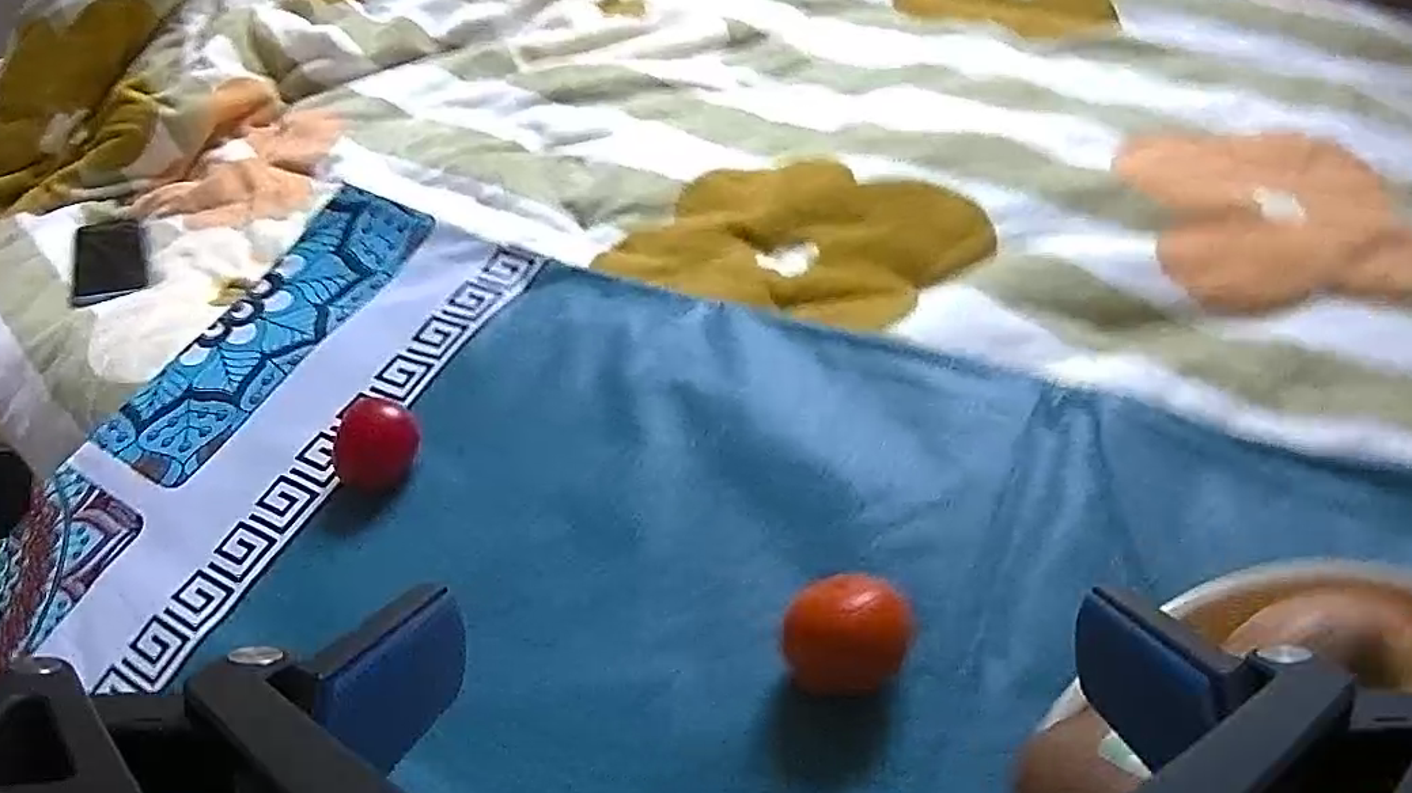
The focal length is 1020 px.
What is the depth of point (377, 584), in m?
0.320
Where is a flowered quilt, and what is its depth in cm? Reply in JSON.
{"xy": [1310, 223], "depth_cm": 74.7}
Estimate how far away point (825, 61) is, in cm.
100.3
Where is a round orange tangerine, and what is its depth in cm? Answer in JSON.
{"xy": [851, 628], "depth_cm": 26.8}
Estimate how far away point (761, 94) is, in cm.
96.0
